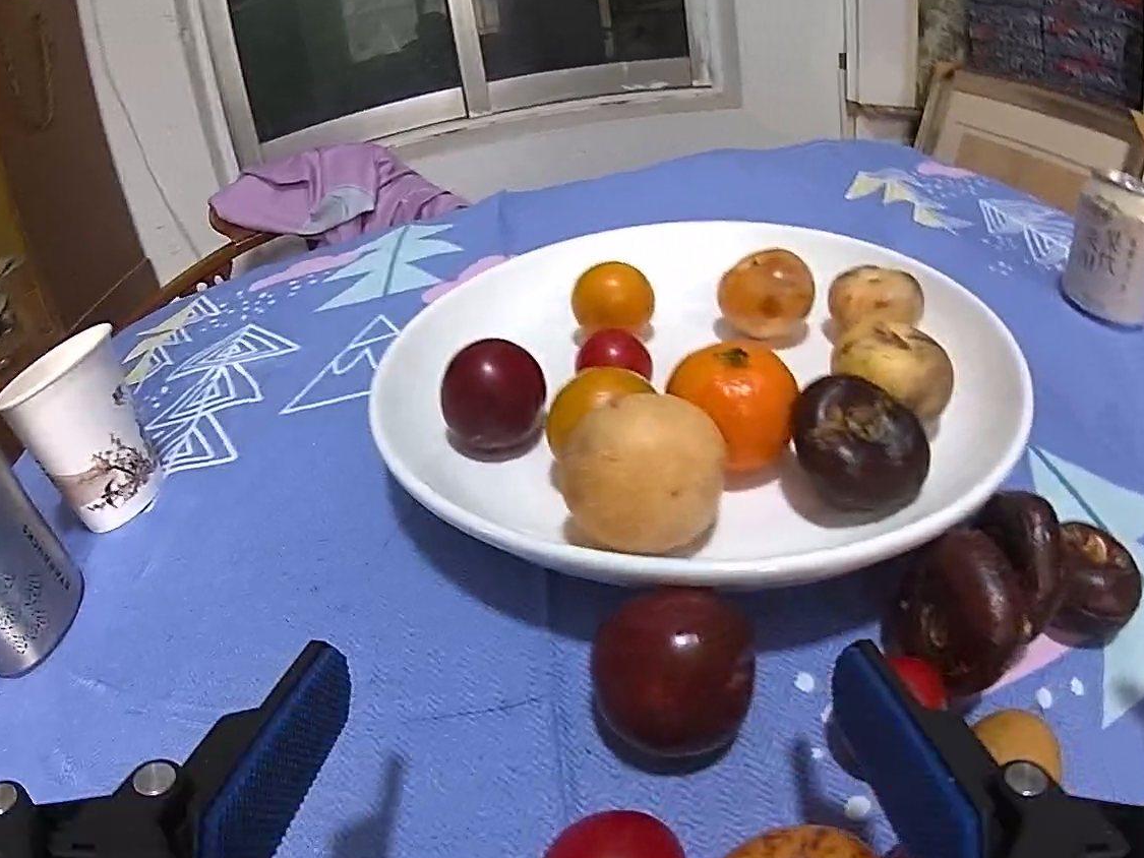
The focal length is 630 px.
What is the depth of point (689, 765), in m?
0.142
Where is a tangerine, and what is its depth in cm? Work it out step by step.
Position in the image: (737, 405)
Edge pixels: (705, 347), (781, 455)
Apparent span = √((781 − 705)² + (455 − 347)²) = 132 px
Actual span ≈ 4.2 cm
Depth = focal length × actual span / apparent span = 630 × 4.2 / 132 = 20.0 cm
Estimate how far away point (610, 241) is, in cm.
32.6
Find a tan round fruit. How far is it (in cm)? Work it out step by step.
Position in the image: (641, 476)
Edge pixels: (553, 473), (725, 473)
Apparent span = 725 − 553 = 172 px
Actual span ≈ 4.6 cm
Depth = focal length × actual span / apparent span = 630 × 4.6 / 172 = 16.8 cm
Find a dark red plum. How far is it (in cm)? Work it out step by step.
Position in the image: (671, 674)
Edge pixels: (592, 673), (754, 673)
Apparent span = 754 − 592 = 162 px
Actual span ≈ 3.6 cm
Depth = focal length × actual span / apparent span = 630 × 3.6 / 162 = 14.0 cm
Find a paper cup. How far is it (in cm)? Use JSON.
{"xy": [84, 430], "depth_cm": 21.1}
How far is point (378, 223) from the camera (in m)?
0.910
